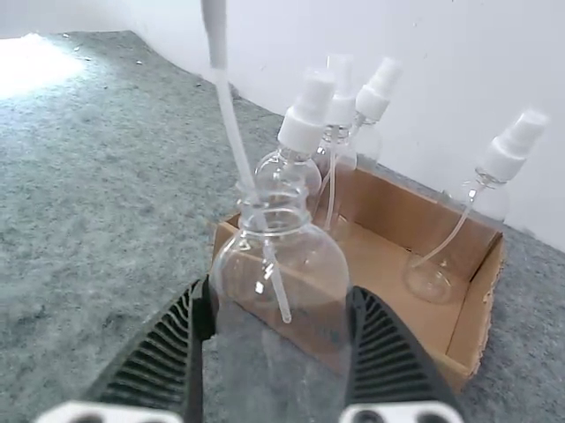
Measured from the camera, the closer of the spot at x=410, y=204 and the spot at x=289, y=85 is the spot at x=410, y=204.
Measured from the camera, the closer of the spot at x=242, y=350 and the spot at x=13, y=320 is the spot at x=242, y=350.
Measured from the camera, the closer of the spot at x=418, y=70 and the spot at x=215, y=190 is the spot at x=215, y=190.
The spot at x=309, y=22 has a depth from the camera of 20.4 inches.
